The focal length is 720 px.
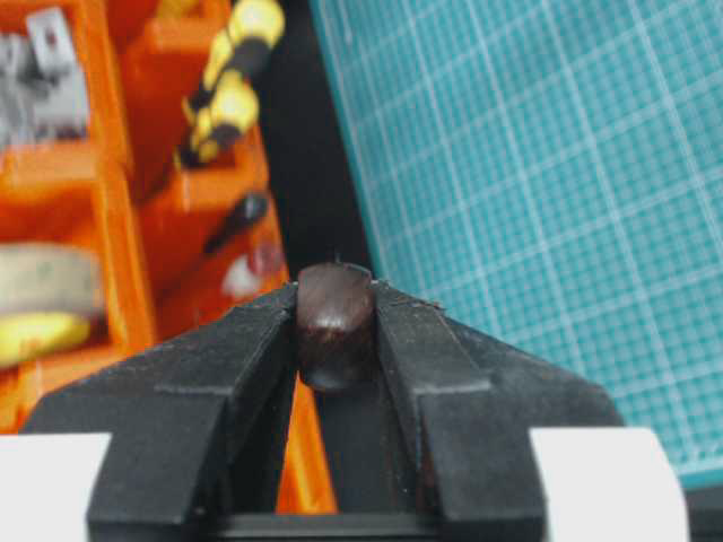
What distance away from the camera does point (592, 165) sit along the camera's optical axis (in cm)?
45.9

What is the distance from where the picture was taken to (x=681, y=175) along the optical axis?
41.9cm

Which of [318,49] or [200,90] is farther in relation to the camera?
[318,49]

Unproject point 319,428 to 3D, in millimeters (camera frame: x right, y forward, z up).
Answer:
(-24, 599, -135)

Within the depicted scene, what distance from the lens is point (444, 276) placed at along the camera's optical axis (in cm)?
53.0

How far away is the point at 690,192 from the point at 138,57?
342 mm

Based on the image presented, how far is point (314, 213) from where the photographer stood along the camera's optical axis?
624 mm

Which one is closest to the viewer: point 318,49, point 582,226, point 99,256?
point 99,256

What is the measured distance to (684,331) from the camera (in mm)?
412

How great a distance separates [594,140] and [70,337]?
0.335 m

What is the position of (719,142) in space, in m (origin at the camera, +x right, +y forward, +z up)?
(0.210, 0.406, 0.070)

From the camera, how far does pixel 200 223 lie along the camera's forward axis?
444 mm

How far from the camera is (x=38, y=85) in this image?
39.0 cm

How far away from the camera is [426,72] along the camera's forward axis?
1.835ft

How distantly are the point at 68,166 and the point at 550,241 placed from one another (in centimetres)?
29.9

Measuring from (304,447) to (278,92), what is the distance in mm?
384

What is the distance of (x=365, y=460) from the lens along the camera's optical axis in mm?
566

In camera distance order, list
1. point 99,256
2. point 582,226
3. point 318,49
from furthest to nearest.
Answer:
1. point 318,49
2. point 582,226
3. point 99,256

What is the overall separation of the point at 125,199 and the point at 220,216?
7.8 centimetres

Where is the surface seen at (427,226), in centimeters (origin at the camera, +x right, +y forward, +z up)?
(6.0, 54.4, 3.0)

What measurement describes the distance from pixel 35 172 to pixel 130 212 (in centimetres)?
5.0

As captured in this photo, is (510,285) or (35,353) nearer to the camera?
(35,353)

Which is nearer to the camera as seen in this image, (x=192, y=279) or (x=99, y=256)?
(x=99, y=256)
